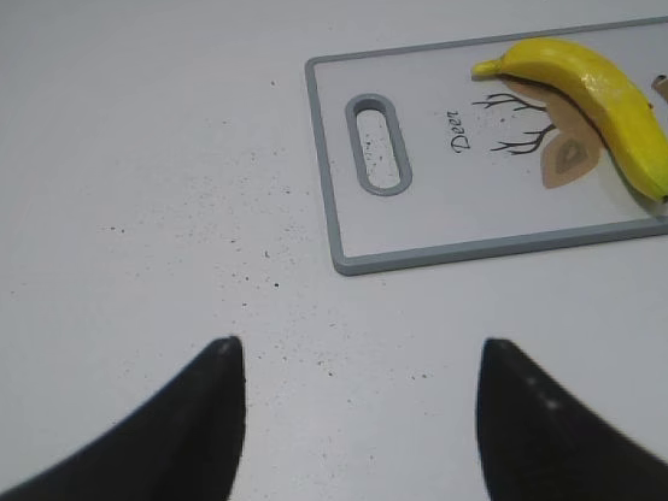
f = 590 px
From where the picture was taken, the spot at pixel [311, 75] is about 50.5 cm away.
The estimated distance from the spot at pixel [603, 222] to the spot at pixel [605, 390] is 11.8 cm.
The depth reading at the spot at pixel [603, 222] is 39.9 cm.
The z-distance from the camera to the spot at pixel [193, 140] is 47.4 cm.
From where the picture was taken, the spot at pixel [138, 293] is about 39.5 cm away.
